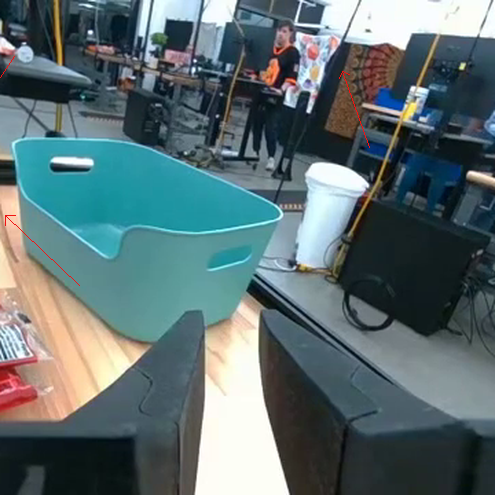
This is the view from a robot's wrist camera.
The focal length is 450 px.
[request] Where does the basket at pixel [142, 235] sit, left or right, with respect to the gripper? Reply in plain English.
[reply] In this image, the basket at pixel [142, 235] sits on the gripper's left.
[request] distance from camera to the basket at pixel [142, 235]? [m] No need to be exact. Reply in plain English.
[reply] The distance between the lens and the basket at pixel [142, 235] is 0.35 m.
